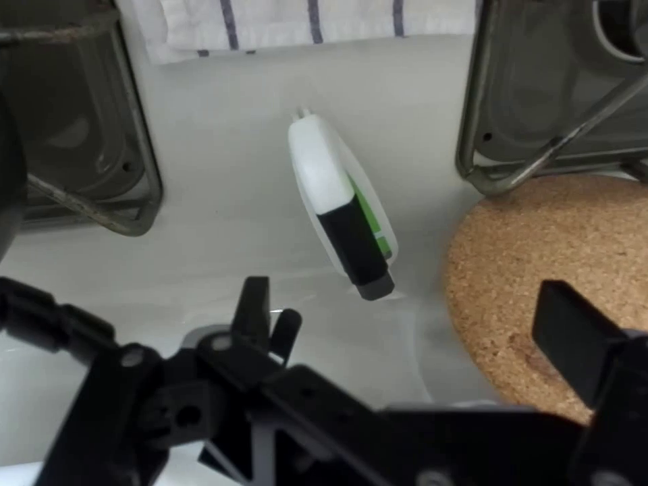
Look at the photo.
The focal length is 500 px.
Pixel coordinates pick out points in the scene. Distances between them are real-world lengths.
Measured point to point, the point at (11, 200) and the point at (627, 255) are 29.7 cm apart.
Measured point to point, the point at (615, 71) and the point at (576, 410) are 19.1 cm apart.
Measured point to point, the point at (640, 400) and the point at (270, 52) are 20.5 cm apart.
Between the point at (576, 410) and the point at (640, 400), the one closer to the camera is the point at (640, 400).
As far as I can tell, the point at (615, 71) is 28.4 cm from the camera.
